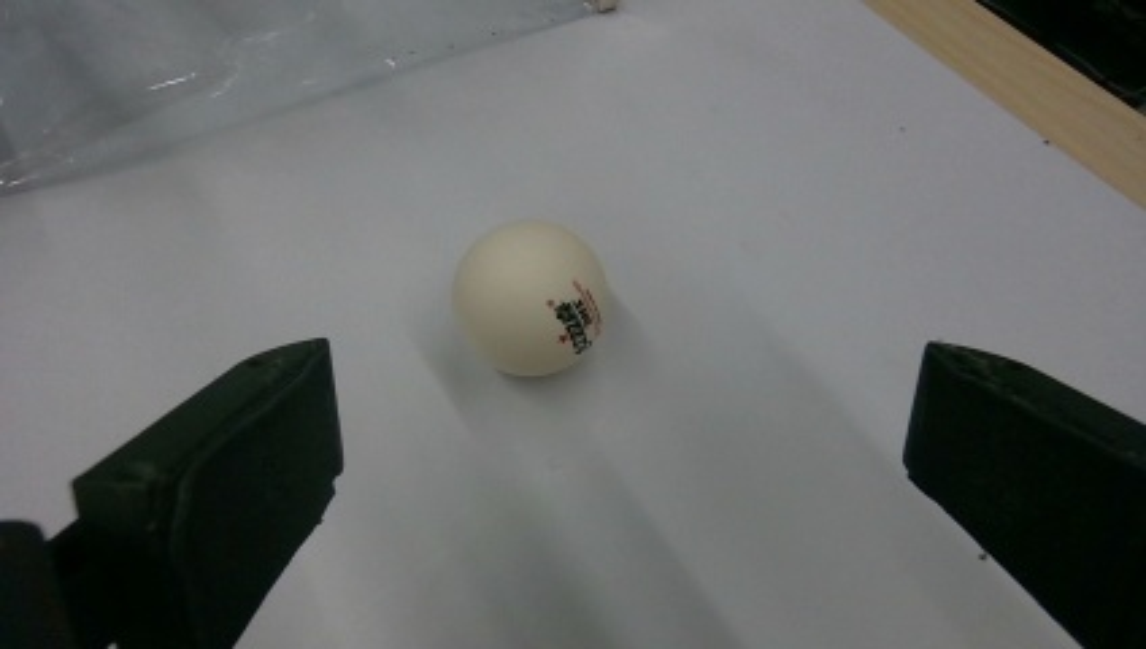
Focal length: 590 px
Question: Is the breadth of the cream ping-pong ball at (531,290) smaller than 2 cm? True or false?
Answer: false

